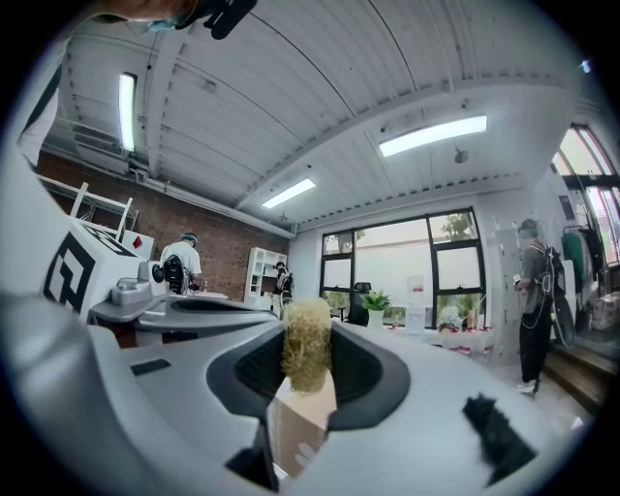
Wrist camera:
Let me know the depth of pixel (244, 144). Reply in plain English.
The camera is 172cm from pixel (244, 144).
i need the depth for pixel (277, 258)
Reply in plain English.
Roughly 395cm.
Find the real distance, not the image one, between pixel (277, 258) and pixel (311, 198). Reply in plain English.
Close to 188cm.
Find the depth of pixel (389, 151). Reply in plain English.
It's roughly 130cm from the lens.
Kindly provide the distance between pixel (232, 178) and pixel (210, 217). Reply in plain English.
That's roughly 111cm.
